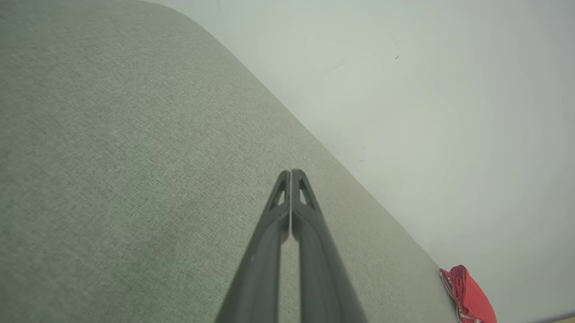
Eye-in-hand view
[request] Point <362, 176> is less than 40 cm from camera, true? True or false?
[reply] false
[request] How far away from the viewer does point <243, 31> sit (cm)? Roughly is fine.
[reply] Estimated at 55 cm.
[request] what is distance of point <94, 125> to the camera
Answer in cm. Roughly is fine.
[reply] The depth is 17 cm.
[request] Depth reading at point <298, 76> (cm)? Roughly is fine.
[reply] About 59 cm from the camera.
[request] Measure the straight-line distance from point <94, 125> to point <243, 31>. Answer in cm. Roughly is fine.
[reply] That's roughly 50 cm.
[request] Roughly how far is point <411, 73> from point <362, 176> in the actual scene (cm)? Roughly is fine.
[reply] That's roughly 32 cm.
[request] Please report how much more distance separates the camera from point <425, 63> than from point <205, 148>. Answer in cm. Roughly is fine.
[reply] Estimated 30 cm.
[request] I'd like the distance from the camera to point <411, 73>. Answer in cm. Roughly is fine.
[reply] Point <411, 73> sits about 54 cm away.
